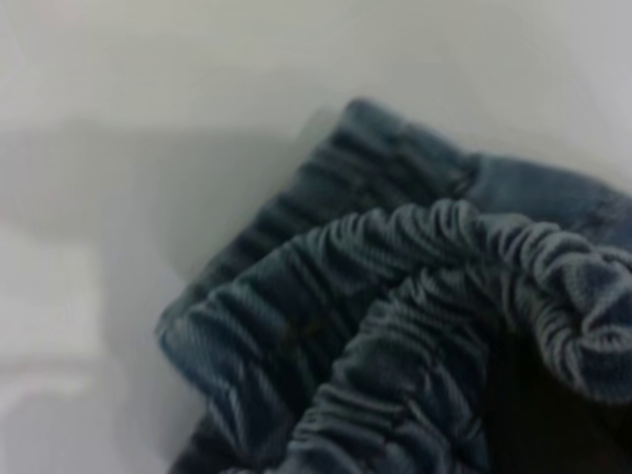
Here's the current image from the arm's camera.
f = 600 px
What depth would a depth sensor at the camera report for the surface at (2, 270)?
A: 17.0cm
B: 29.2cm
C: 9.8cm
D: 50.4cm
A
How far from the camera would you say the surface at (4, 208) is?
A: 17.1cm
B: 10.3cm
A
what is distance of the surface at (4, 39) to the camera
A: 30.3cm
B: 17.2cm
C: 53.5cm
B
If you measured straight from the surface at (4, 208) to the surface at (4, 39) with a ruler, what would you get?
A: 13.3cm
B: 4.8cm
C: 8.0cm
B
